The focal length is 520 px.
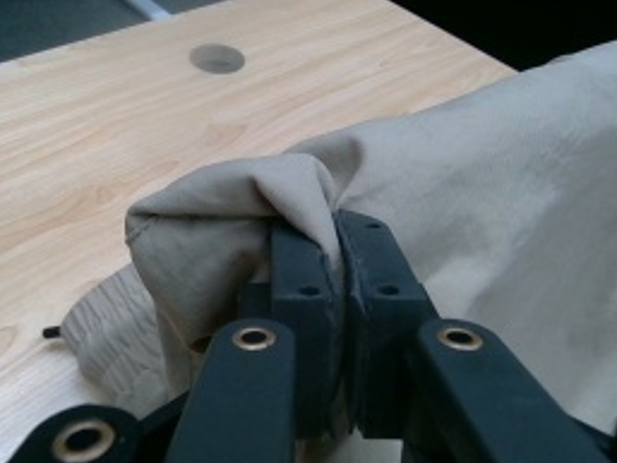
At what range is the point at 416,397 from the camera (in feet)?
0.248

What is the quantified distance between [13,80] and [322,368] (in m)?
0.422

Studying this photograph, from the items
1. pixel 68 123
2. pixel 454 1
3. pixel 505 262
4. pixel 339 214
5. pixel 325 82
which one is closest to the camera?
pixel 339 214

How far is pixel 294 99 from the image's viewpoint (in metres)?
0.446

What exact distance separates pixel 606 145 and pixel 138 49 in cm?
40.0

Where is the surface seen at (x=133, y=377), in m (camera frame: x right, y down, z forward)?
(-0.084, 0.070, 0.243)

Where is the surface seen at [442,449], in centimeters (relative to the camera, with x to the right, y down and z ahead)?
(1.7, 2.8, 6.9)

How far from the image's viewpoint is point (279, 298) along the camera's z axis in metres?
0.078

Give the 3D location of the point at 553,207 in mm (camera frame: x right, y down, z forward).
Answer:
(72, -7, 159)

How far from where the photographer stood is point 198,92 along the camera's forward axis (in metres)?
0.430

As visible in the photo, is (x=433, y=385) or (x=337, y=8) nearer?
(x=433, y=385)

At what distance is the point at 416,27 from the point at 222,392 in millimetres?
584

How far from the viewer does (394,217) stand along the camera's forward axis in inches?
4.72

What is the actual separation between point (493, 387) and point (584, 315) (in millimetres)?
153

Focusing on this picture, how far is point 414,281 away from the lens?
83 mm

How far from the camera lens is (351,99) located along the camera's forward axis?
1.511 feet

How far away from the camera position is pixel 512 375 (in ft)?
0.214

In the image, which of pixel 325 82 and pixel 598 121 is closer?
pixel 598 121

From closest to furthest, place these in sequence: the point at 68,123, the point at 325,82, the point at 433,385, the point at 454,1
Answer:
the point at 433,385, the point at 68,123, the point at 325,82, the point at 454,1

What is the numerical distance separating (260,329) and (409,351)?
0.021m

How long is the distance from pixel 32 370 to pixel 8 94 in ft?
0.788

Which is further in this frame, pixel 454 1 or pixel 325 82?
pixel 454 1

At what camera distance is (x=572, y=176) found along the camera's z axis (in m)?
0.169
